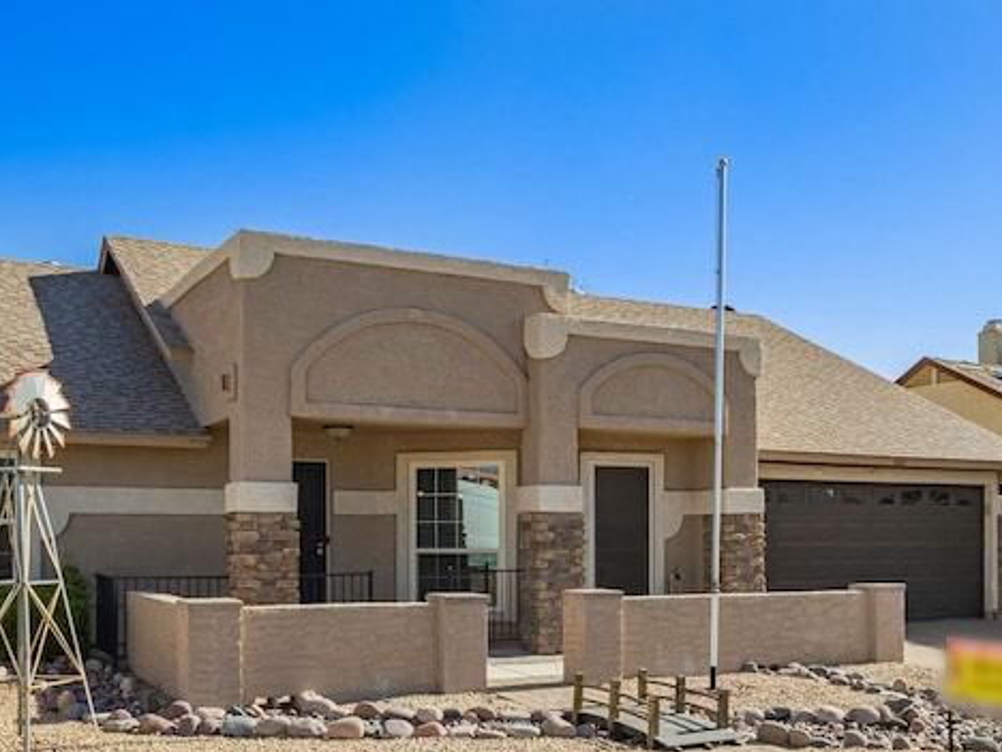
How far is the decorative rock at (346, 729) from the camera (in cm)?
895.3
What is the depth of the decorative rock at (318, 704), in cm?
1003.5
